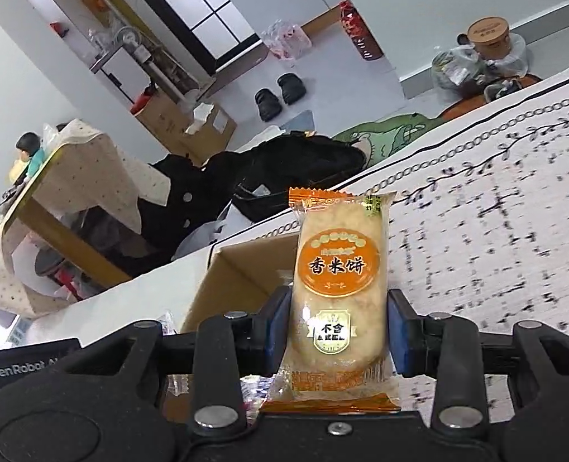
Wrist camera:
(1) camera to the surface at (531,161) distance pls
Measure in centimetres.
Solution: 32.4
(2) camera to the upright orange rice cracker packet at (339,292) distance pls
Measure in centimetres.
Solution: 12.7
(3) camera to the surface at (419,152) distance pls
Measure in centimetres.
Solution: 43.6
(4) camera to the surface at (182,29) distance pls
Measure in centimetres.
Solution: 286.4
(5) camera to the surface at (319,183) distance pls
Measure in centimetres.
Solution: 111.3
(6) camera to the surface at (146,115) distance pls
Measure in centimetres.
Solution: 183.8
